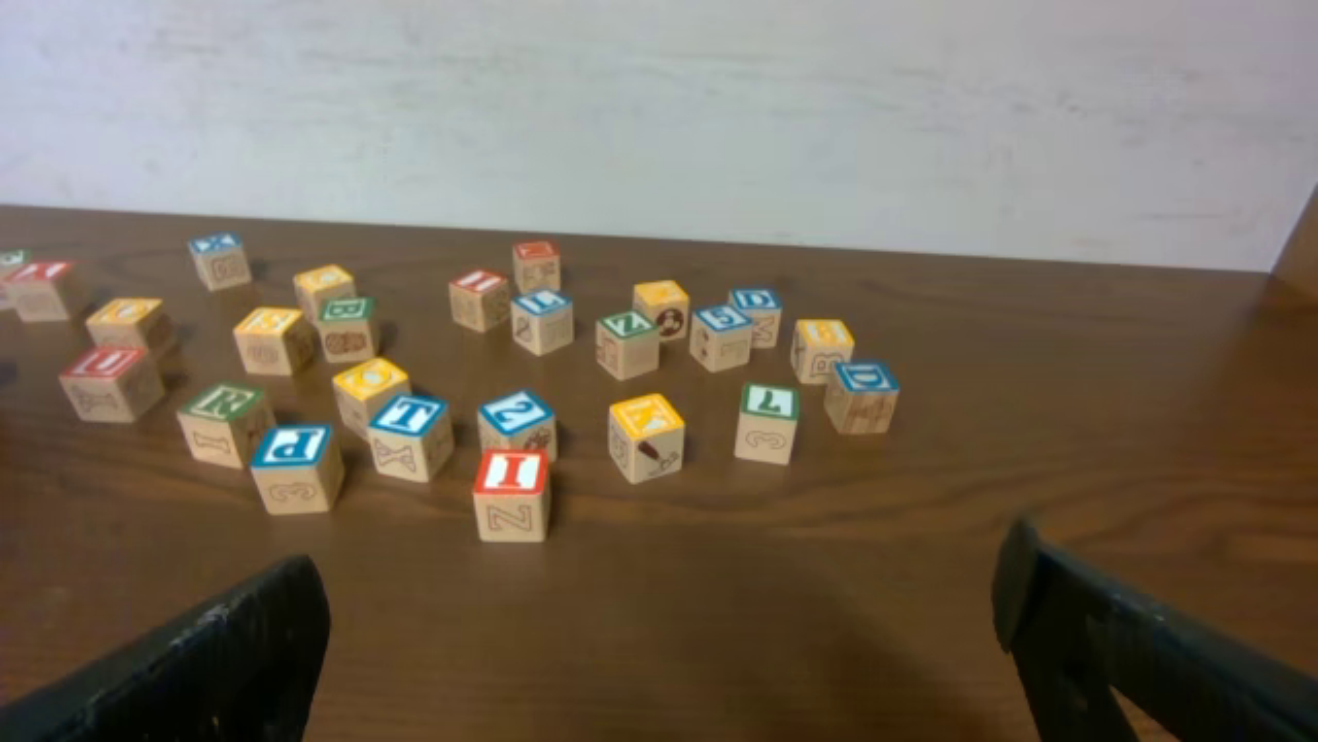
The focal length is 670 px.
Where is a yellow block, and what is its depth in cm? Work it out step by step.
Pixel: (647, 415)
Opposite edges: (621, 422), (673, 409)
Span in the image = √((673 − 621)² + (422 − 409)²) = 54 px
Actual span ≈ 2.7 cm
Distance = focal length × actual span / span in the image = 670 × 2.7 / 54 = 33.5 cm
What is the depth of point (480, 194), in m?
0.59
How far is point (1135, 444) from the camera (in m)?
0.38
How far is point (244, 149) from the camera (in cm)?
57.4
